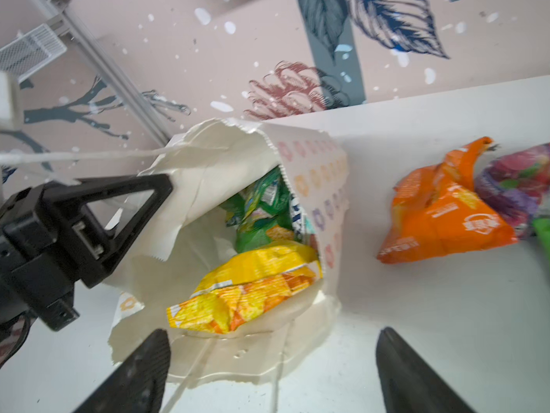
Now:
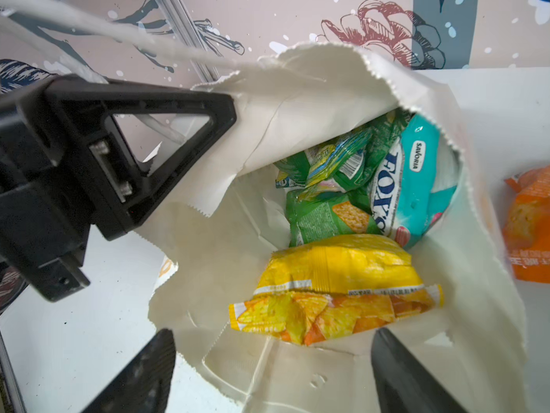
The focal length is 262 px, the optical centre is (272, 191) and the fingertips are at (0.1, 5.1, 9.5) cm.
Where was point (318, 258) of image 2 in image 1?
[235, 262]
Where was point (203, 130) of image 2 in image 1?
[150, 199]
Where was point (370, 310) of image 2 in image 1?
[271, 289]
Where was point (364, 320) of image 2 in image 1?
[269, 299]
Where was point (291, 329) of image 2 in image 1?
[217, 318]
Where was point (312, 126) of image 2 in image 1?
[233, 179]
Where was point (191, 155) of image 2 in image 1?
[143, 218]
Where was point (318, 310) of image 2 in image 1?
[236, 299]
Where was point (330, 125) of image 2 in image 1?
[247, 175]
